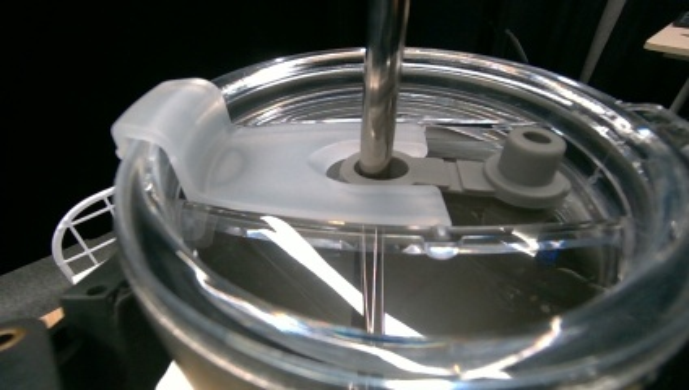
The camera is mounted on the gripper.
Operator: How far would I have to move to get from point (616, 90) to point (30, 280) in a straight line, in metres? Digits only.
Robot: 2.54
Operator: What depth does the camera see point (649, 83) at, in metres? Digits only.
Robot: 1.53
Operator: Can you tell how far point (616, 90) is from the camera, in metres? Digits only.
Robot: 1.60
Operator: Need depth of point (30, 280) from the camera. Give it in metres. Digits only.
Robot: 1.28
Operator: Is the gap between the camera and point (428, 26) smaller than 3 meters? Reply YES or NO.
Robot: YES
Operator: From the camera, how far is point (632, 88), in metres? Digits only.
Robot: 1.56
